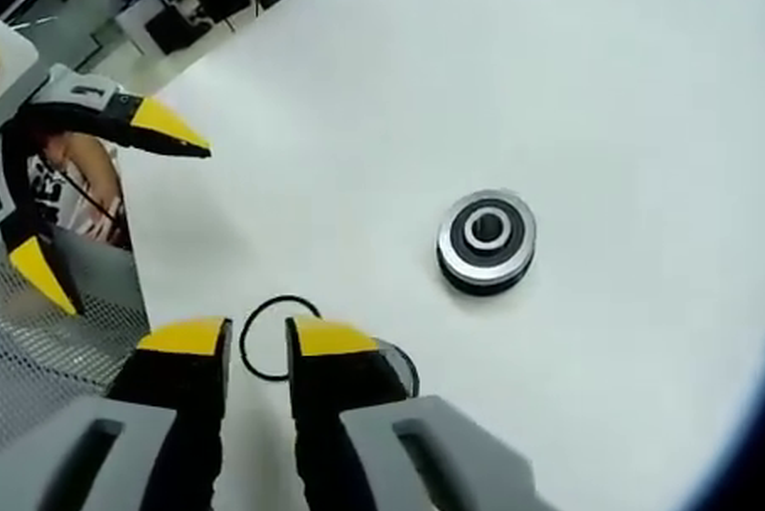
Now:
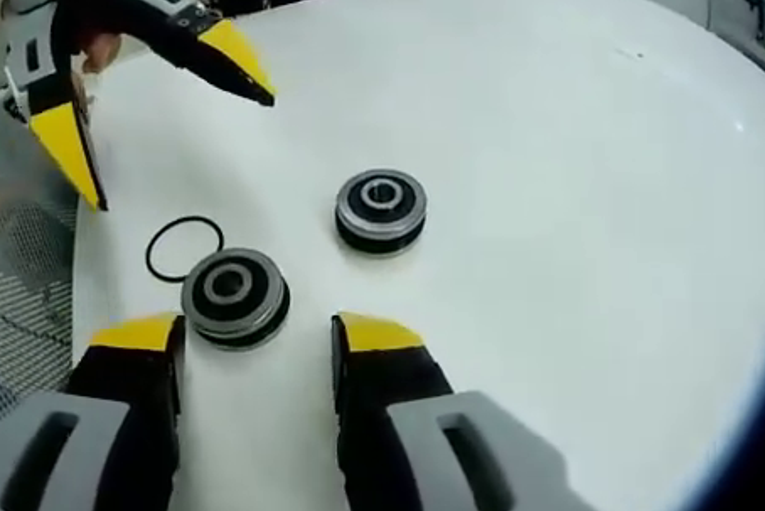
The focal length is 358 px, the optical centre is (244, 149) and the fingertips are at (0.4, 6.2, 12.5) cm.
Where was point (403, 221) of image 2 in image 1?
[513, 260]
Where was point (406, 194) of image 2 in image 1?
[514, 224]
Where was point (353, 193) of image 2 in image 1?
[455, 233]
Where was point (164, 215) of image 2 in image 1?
[243, 299]
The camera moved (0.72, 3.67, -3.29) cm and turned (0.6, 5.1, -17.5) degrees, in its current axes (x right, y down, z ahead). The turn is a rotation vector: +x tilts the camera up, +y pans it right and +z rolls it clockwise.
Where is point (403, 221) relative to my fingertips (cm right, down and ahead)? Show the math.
Same point in image 1: (513, 260)
Lens distortion: too large to triangulate
Estimated depth ≈ 13.9 cm
Right of the camera ≈ 6.8 cm
Down from the camera ≈ 3.1 cm
Offset = (right, down, depth) - fingertips = (6.8, 3.1, 13.9) - (0.4, 6.2, 12.5) = (6.4, -3.1, 1.4) cm
Between the fingers? no
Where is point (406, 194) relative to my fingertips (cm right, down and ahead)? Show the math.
Same point in image 1: (514, 224)
Lens distortion: too large to triangulate
Estimated depth ≈ 15.0 cm
Right of the camera ≈ 7.4 cm
Down from the camera ≈ 2.1 cm
Offset = (right, down, depth) - fingertips = (7.4, 2.1, 15.0) - (0.4, 6.2, 12.5) = (7.0, -4.1, 2.5) cm
Between the fingers? no
